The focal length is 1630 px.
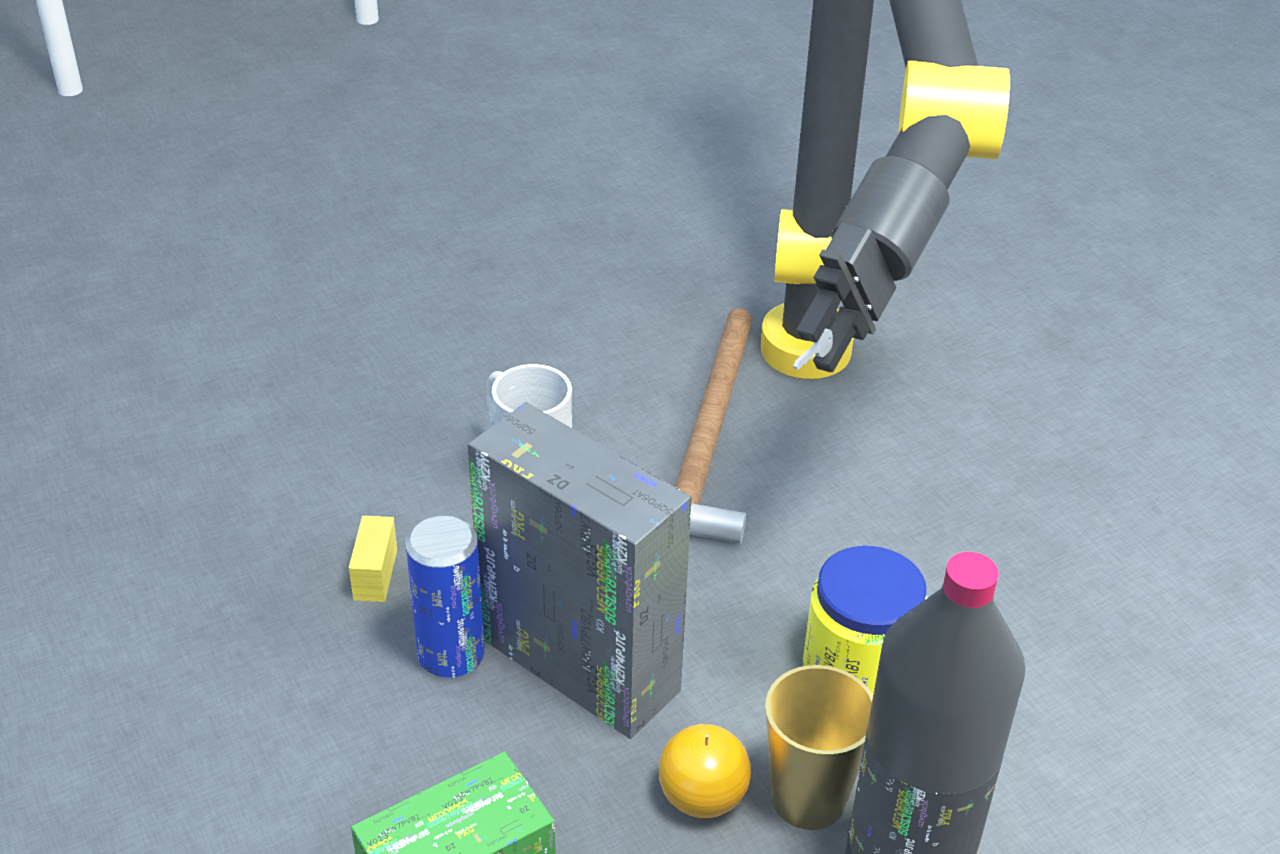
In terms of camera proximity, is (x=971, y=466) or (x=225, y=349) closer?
(x=971, y=466)

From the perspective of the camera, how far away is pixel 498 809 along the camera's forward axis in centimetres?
109.6

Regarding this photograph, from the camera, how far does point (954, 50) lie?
1204 mm

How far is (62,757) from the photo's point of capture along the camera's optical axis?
3.996 feet

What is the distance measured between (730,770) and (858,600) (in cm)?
16.2

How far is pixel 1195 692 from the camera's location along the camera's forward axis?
128.5cm

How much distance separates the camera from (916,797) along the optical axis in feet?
3.375

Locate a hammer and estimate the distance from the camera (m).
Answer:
(710, 432), 1.469 m

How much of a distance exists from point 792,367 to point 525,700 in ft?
1.506

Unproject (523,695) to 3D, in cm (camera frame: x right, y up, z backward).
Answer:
(-9.1, -20.9, -127.0)

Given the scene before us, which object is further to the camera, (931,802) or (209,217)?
(209,217)

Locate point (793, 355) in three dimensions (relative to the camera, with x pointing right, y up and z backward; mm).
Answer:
(145, 68, -1546)

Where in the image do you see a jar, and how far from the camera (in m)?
[859, 608], 1.210 m

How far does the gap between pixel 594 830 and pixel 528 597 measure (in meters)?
0.178

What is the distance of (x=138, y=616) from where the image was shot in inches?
52.12

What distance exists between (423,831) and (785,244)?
0.653 metres

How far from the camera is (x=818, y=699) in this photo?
3.865ft

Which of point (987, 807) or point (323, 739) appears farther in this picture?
point (323, 739)

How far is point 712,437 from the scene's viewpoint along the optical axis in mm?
1467
